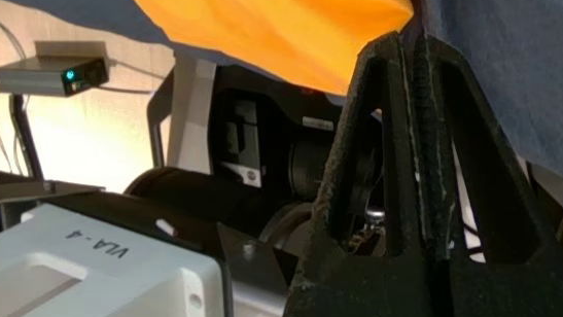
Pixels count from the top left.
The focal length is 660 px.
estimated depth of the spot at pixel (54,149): 1.524 meters.
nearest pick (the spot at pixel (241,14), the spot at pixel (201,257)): The spot at pixel (241,14).
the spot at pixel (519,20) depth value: 0.241 meters.
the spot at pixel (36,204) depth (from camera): 0.589 meters.
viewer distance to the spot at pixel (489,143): 0.102 meters.
